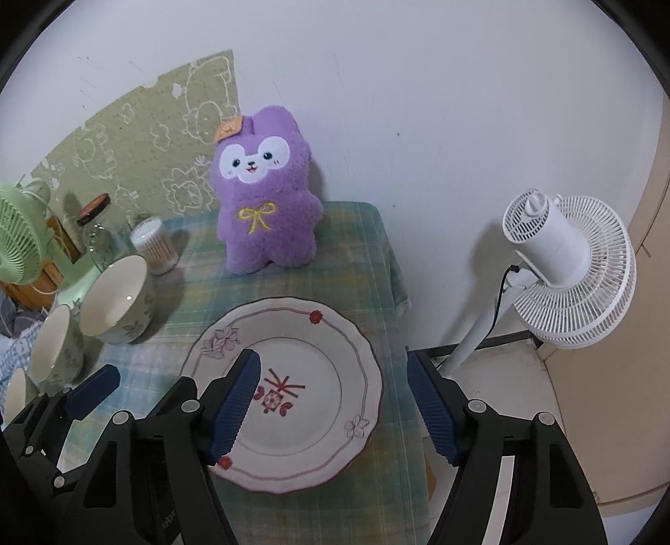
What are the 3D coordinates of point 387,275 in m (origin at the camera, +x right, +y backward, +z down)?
(0.065, -0.305, -0.014)

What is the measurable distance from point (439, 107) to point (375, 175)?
0.156m

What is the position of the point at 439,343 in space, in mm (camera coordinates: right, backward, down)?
(386, -860, 203)

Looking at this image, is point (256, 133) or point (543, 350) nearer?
point (256, 133)

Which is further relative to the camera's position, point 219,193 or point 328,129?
point 328,129

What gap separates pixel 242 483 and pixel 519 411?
1.078 metres

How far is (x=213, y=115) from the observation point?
0.288 metres

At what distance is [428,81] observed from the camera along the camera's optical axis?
262 mm

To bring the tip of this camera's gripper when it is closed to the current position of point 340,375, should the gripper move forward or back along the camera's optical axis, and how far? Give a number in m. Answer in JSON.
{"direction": "forward", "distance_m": 0.086}

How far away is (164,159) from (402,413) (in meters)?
0.485

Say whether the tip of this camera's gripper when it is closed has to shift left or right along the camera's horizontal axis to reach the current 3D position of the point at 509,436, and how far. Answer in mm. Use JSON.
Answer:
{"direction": "right", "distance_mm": 57}

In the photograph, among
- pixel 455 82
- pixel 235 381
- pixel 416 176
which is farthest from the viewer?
pixel 416 176

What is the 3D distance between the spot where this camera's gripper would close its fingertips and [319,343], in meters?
0.108

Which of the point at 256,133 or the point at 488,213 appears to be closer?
the point at 256,133

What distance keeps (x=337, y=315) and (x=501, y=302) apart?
0.345m

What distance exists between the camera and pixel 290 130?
0.922 ft

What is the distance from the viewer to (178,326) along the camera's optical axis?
0.271m

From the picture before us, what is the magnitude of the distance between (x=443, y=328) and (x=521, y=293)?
41.8 centimetres

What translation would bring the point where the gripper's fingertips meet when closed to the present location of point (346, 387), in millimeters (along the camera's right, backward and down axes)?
(10, -75, 48)

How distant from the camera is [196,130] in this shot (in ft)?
0.983

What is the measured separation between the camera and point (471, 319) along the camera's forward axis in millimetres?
740

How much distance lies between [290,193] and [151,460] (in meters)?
0.280

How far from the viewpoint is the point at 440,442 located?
7.2cm

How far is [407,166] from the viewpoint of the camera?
373 millimetres

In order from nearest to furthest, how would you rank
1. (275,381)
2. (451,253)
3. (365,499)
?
(365,499), (275,381), (451,253)

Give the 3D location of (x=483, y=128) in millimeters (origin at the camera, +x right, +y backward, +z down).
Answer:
(246, -309, -259)

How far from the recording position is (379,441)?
183 mm
